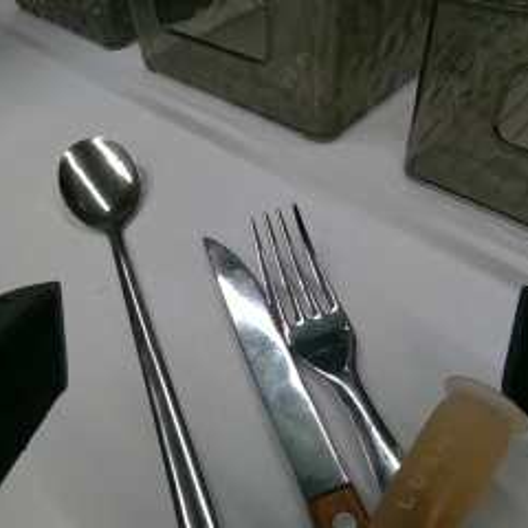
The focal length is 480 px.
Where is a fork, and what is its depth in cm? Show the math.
Pixel: (315, 324)
Endpoints: (305, 362), (354, 339)
Apparent size = sqrt((354 - 305)^2 + (362 - 339)^2) = 54 px
Real size ≈ 1.8 cm
Distance = focal length * real size / apparent size = 480 * 1.8 / 54 = 16.0 cm
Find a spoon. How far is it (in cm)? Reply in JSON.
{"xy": [100, 181], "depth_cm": 21.4}
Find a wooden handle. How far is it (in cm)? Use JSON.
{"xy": [344, 507], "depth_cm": 12.0}
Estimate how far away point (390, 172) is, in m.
0.216
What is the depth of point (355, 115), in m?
0.240
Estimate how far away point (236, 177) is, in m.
0.224
